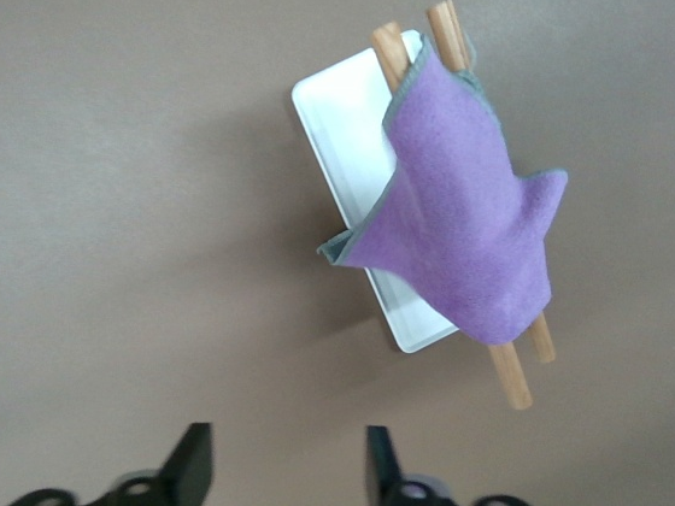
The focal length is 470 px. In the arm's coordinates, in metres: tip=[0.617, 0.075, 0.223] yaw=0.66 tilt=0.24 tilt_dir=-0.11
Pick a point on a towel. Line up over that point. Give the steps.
Towel: at (457, 224)
Where the gripper would land: (257, 302)
Offset right in the picture ≈ 0.098 m
Offset up in the picture ≈ 0.072 m
Picture right, in the arm's axes = (cos(yaw), sin(yaw)) = (cos(0.66), sin(0.66)) = (0.790, 0.613)
Picture up, in the arm's axes = (-sin(yaw), cos(yaw)) = (-0.613, 0.790)
Move = offset right · picture right + offset up · picture up = 0.098 · (0.790, 0.613) + 0.072 · (-0.613, 0.790) = (0.033, 0.117) m
Goal = tip + move = (0.617, 0.075) + (0.033, 0.117) = (0.650, 0.192) m
Distance to move = √(0.033² + 0.117²) = 0.122 m
Lined up before the move (within 0.02 m)? 0.122 ≥ 0.02, so no
